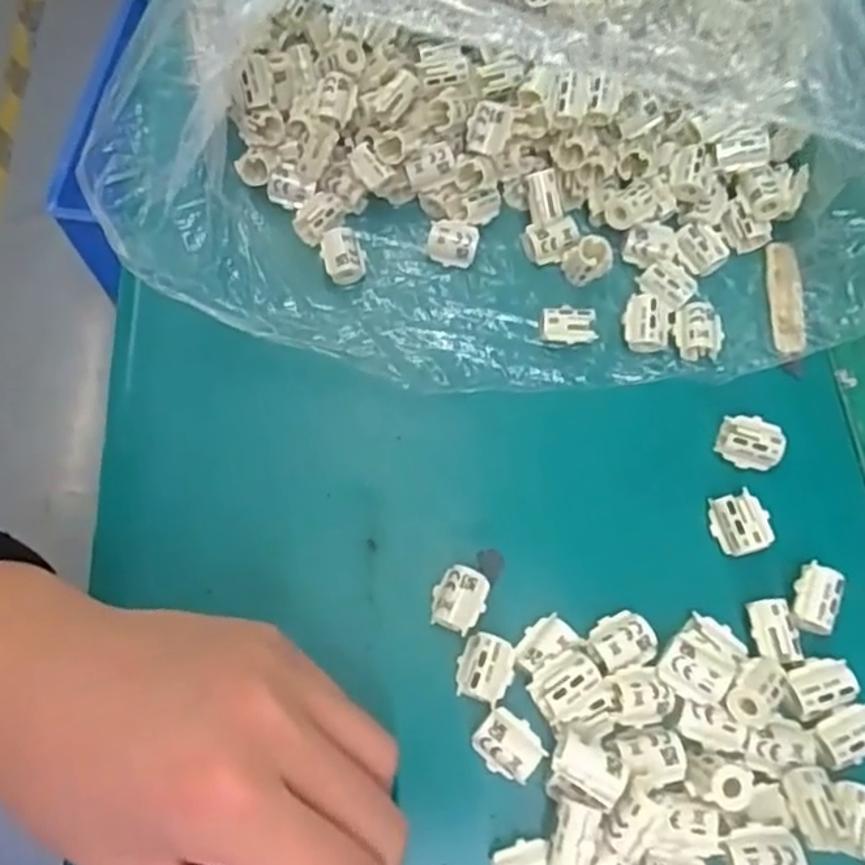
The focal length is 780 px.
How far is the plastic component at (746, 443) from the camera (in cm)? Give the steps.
Edge pixels: (714, 444), (787, 444)
Physical size ≈ 2.9 cm
Size in pixels = 787 − 714 = 73 px
Distance from the camera = focal length × physical size / size in pixels = 780 × 2.9 / 73 = 31.0 cm
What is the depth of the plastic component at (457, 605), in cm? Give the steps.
Edge pixels: (472, 568), (446, 628)
Physical size ≈ 2.4 cm
Size in pixels = √((472 − 446)² + (628 − 568)²) = 65 px
Distance from the camera = focal length × physical size / size in pixels = 780 × 2.4 / 65 = 28.8 cm
